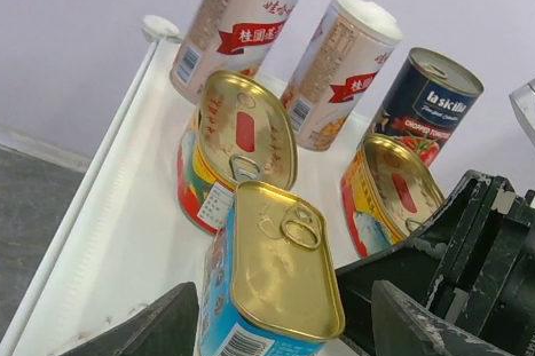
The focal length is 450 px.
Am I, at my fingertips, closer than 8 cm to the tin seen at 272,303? Yes
